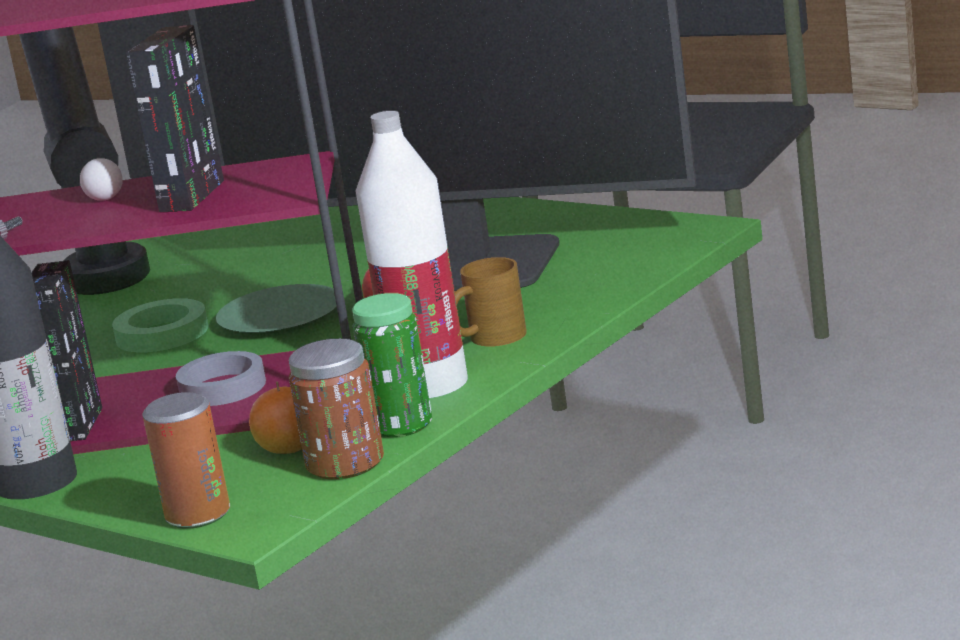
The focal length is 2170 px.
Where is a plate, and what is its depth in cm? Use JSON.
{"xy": [277, 308], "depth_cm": 270.0}
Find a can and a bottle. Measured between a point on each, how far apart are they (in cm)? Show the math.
Can: at (186, 460), depth ~ 212.4 cm
Bottle: at (411, 248), depth ~ 231.5 cm
Gap across the image ~ 30.2 cm
Depth gap = 231.5 - 212.4 = 19.1 cm
Straight-line distance = sqrt(gap across the image**2 + depth gap**2) = sqrt(30.2**2 + 19.1**2) = 35.7 cm
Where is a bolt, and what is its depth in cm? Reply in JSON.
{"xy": [9, 226], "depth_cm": 231.7}
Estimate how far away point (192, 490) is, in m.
2.136
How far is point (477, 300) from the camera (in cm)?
247.5
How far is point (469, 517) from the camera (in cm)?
361.8
